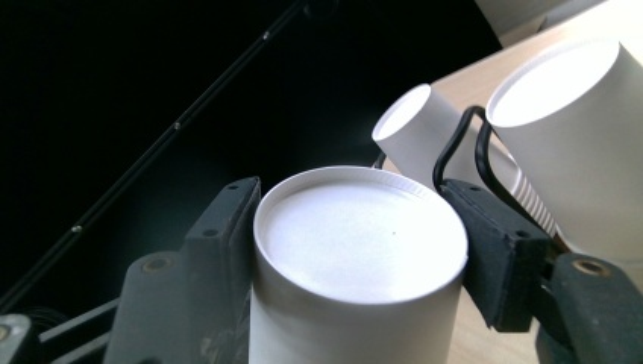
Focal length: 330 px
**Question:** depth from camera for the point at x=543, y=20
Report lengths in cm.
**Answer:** 145cm.

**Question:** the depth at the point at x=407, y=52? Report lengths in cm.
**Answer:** 132cm.

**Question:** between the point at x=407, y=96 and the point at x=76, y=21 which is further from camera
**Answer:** The point at x=76, y=21.

